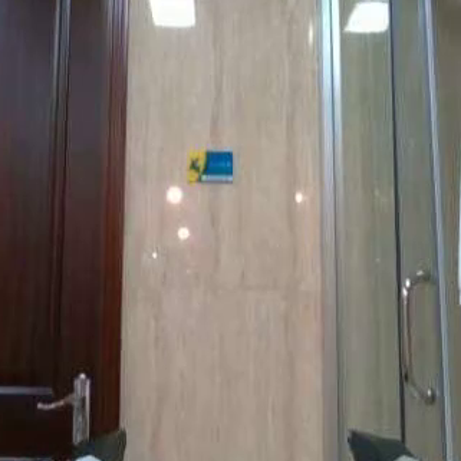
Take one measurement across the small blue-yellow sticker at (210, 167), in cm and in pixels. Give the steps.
Real span ≈ 11.3 cm
Opposite edges: (188, 167), (233, 167)
Span in the image = 233 - 188 = 45 px
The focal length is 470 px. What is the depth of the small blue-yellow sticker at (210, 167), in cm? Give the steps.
Distance from the camera = focal length · real span / span in the image = 470 · 11.3 / 45 = 118.0 cm
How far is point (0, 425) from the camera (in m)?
1.197
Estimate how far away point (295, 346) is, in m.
1.151
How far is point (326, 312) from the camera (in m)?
1.155
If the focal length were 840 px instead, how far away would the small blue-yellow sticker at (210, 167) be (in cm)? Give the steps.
Distance from the camera = focal length · real span / span in the image = 840 · 11.3 / 45 = 210.9 cm
